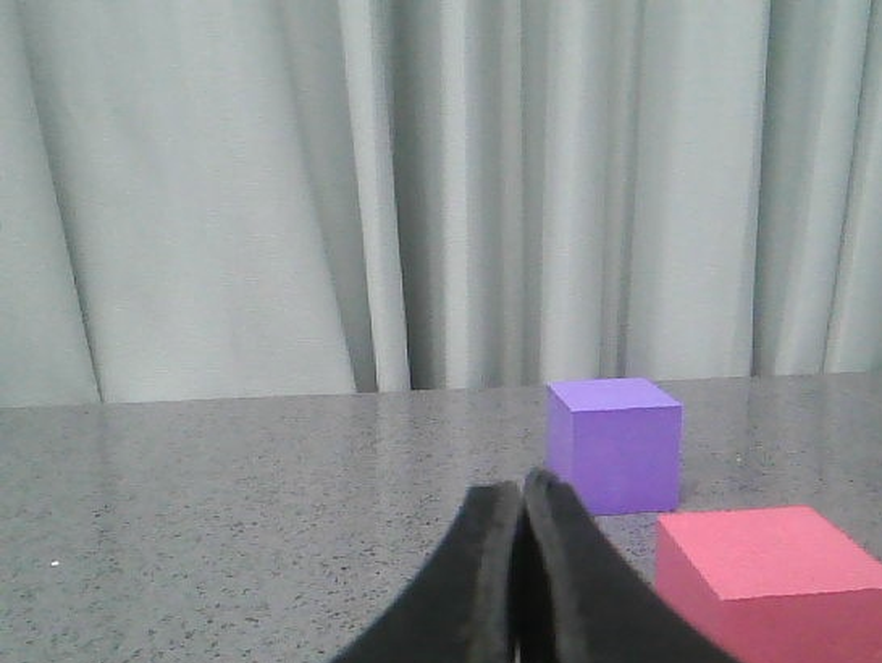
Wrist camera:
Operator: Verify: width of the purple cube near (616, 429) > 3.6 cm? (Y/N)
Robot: Y
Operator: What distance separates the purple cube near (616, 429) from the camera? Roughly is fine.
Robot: It's roughly 42 cm from the lens.
